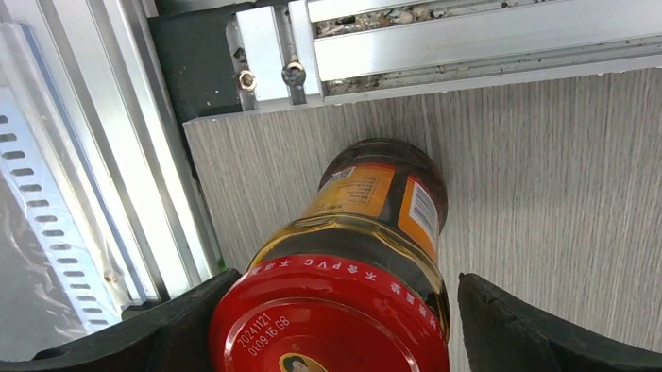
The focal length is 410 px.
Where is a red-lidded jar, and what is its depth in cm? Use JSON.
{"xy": [331, 328], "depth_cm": 10.1}
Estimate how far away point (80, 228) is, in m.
0.273
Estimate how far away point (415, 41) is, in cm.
20.5
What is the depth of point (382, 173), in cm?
17.3
